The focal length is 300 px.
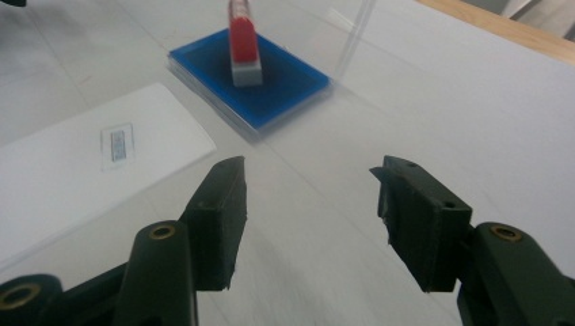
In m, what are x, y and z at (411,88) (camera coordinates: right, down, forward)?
(0.115, -0.068, 0.270)

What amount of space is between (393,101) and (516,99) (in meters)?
0.112

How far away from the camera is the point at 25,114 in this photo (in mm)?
245

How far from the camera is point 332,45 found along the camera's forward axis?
313mm

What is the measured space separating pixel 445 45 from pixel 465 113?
108mm

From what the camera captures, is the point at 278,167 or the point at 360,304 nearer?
the point at 360,304

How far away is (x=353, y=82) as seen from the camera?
27.5 centimetres

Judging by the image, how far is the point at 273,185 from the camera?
20.5 cm

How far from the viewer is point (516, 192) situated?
20.5 cm

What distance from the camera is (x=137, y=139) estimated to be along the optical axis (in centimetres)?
22.8

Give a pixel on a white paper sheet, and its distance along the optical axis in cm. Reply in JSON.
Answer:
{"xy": [82, 177], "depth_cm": 20.6}

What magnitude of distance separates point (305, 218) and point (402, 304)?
72 mm

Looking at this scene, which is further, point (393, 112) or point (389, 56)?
point (389, 56)

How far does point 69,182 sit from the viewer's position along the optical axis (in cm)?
20.3

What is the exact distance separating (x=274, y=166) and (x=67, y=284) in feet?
0.462

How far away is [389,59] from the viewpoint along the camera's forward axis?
299 millimetres

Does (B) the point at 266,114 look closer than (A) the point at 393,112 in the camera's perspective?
Yes

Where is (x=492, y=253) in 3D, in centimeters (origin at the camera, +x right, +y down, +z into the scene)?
(4.2, 1.9, 6.0)
